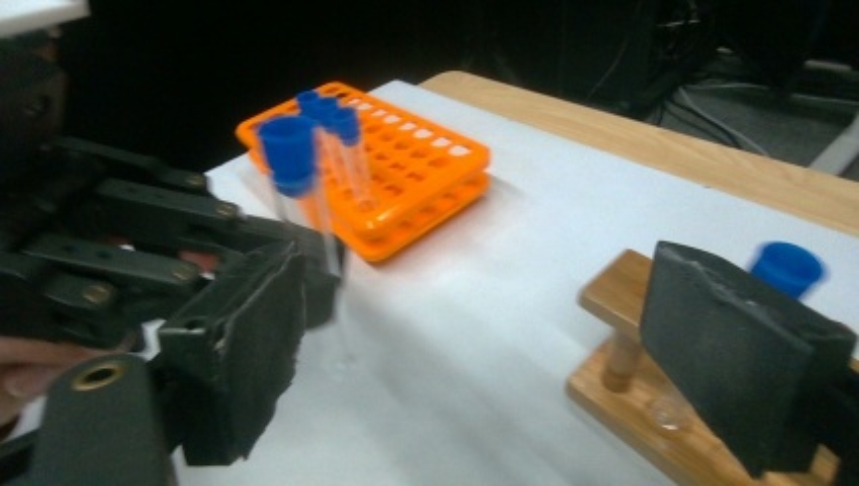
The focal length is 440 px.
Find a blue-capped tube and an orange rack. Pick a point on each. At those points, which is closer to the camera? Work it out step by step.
Blue-capped tube: pixel (284, 132), depth ≈ 12.2 cm
Orange rack: pixel (428, 163), depth ≈ 33.8 cm
Comparison: 12.2 < 33.8
Closer to the camera: blue-capped tube
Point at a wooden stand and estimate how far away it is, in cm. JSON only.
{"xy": [618, 381], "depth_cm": 21.0}
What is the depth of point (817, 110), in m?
1.480
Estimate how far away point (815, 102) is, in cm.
151.6
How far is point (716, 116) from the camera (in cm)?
154.9
